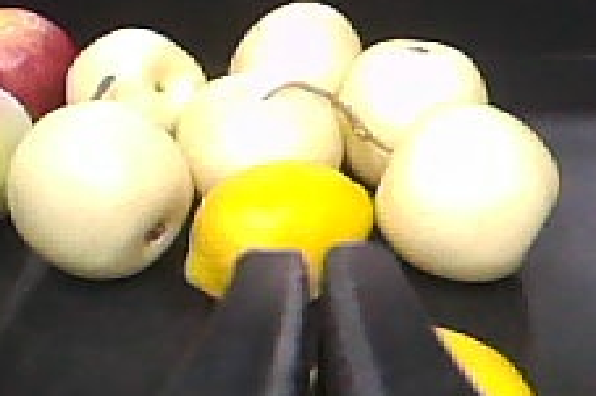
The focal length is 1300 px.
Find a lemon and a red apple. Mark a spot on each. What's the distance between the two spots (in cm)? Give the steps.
Lemon: pixel (300, 205), depth ≈ 57.7 cm
Red apple: pixel (14, 48), depth ≈ 72.7 cm
Difference in the image plane ≈ 17.3 cm
Depth difference = 72.7 - 57.7 = 15.0 cm
Total distance = √(difference in the image plane² + depth difference²) = √(17.3² + 15.0²) = 22.9 cm
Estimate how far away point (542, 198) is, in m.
0.585
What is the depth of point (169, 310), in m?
0.600
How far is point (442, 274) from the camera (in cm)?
59.6
